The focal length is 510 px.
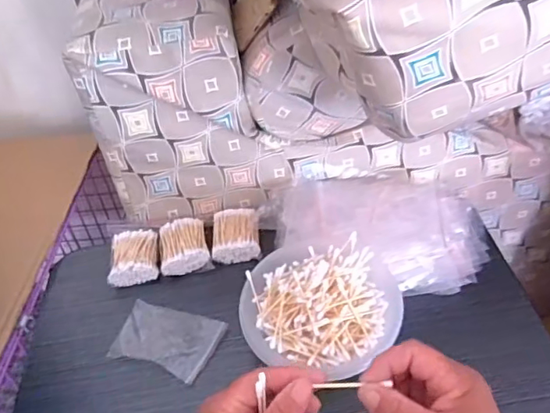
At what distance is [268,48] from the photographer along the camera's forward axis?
555 mm

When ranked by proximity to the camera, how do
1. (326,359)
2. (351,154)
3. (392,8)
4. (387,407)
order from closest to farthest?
(387,407)
(392,8)
(326,359)
(351,154)

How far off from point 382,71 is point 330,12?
0.067m

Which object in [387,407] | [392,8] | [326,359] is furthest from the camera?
[326,359]

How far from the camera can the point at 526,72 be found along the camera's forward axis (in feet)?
1.449

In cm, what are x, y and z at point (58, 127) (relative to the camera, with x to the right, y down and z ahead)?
(-38.0, -13.9, 89.3)

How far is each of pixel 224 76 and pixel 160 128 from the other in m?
0.106

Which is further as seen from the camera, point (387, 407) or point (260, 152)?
point (260, 152)

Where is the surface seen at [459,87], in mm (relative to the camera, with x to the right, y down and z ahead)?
(162, -105, 444)

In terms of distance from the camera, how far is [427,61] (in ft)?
1.378

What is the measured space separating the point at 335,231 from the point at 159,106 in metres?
0.255

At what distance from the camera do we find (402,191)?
67.0cm

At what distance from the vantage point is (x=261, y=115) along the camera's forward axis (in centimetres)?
61.0

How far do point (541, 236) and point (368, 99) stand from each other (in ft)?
1.805

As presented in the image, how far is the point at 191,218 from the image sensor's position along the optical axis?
0.703m

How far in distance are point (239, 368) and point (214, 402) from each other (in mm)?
220

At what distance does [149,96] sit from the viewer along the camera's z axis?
1.856ft

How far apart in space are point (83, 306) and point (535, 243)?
727mm

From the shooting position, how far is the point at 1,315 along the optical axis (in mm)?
620

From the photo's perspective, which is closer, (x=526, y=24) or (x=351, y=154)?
(x=526, y=24)

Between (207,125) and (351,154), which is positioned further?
(351,154)

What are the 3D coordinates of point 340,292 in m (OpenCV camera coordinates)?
(0.069, 0.090, 0.538)

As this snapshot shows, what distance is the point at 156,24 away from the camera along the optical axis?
538 millimetres
